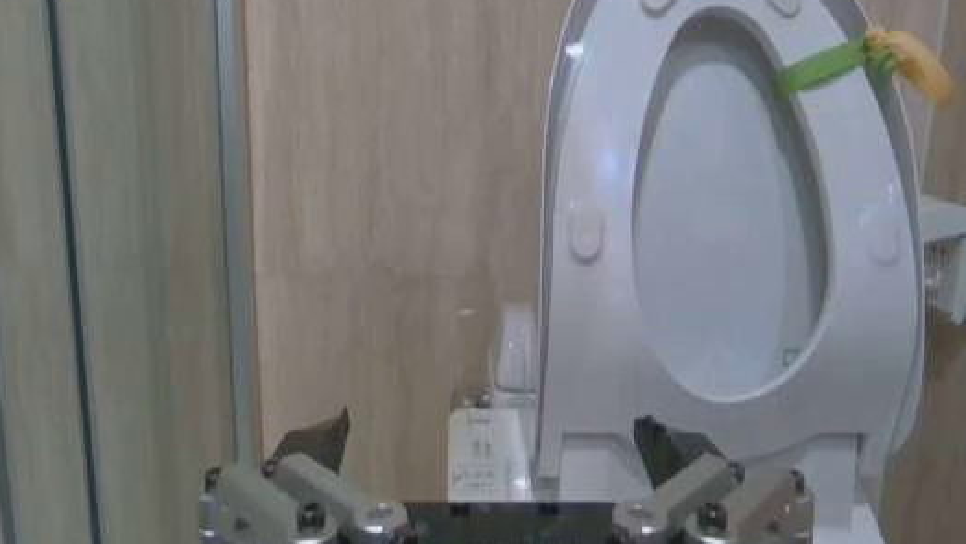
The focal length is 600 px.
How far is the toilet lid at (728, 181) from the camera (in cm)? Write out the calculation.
Actual span ≈ 37.1 cm
Opposite edges: (544, 181), (913, 181)
Span in pixels = 913 - 544 = 369 px
Distance = focal length * actual span / span in pixels = 600 * 37.1 / 369 = 60.3 cm
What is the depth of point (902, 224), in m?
0.587
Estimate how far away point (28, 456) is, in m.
0.526
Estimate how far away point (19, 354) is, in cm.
53.1
